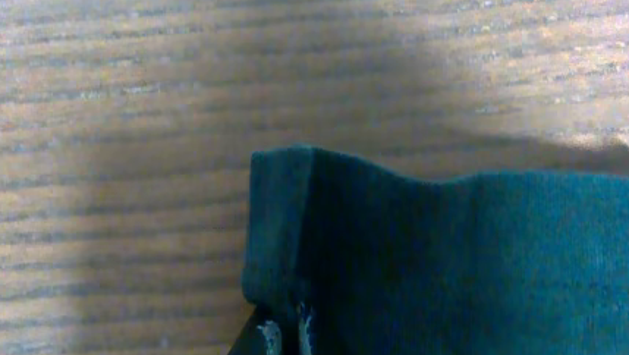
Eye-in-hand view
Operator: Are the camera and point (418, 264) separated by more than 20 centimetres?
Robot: No
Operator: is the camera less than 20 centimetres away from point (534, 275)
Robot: Yes
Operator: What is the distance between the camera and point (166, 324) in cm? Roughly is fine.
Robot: 10 centimetres
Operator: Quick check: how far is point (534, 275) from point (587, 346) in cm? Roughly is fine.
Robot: 2 centimetres
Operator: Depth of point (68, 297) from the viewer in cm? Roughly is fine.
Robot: 10 centimetres
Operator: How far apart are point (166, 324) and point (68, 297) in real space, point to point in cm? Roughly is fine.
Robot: 2 centimetres
